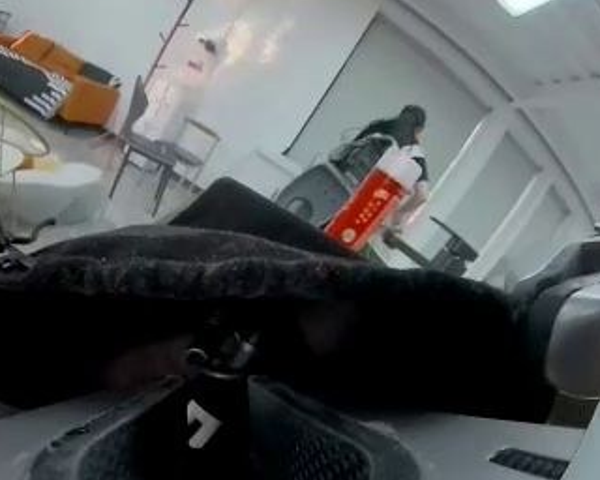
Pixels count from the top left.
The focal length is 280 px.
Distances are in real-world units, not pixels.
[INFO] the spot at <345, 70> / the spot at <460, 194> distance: 1.8 metres
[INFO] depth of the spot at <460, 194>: 3.1 metres
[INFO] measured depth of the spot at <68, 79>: 1.8 metres
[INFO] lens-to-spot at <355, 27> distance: 2.5 metres
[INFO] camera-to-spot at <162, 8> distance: 2.1 metres
